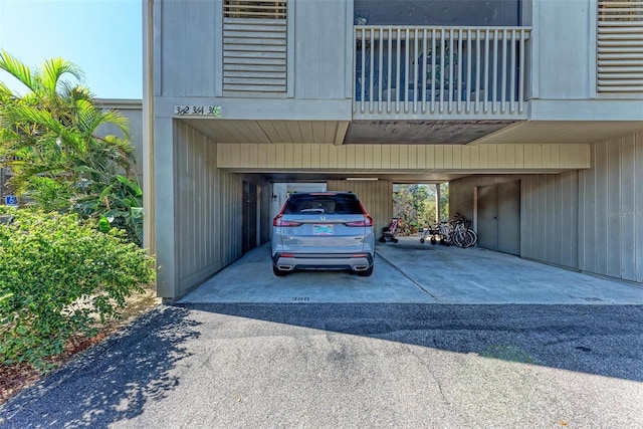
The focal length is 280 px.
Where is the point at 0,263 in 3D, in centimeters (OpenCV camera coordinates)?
(-250, 38, 219)

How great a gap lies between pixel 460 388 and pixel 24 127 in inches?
292

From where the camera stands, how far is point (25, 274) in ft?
7.40

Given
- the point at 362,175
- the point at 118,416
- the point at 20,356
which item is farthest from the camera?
the point at 362,175

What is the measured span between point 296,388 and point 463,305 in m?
2.56

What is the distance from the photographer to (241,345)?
2643mm

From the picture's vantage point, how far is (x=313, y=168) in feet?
18.0

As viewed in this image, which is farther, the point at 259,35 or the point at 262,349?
the point at 259,35

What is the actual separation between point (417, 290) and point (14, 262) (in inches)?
174

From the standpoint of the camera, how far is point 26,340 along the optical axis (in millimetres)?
2176

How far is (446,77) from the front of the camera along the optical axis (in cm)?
440

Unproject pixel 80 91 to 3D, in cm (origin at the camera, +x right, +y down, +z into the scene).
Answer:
(-448, -228, 524)

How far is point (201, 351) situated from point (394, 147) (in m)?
4.64

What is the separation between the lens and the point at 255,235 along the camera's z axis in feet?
27.9

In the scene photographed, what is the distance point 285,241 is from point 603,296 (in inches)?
179

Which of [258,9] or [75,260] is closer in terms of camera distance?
[75,260]

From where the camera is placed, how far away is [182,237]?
3994 mm

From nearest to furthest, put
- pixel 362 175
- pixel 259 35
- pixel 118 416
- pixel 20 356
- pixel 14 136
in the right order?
pixel 118 416
pixel 20 356
pixel 259 35
pixel 14 136
pixel 362 175

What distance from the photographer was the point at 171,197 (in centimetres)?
378

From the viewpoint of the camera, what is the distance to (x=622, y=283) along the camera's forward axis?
459 centimetres

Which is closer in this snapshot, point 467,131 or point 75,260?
point 75,260

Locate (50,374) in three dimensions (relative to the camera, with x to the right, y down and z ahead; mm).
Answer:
(-2139, 1262, 2225)

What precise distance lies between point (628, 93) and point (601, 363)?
381cm
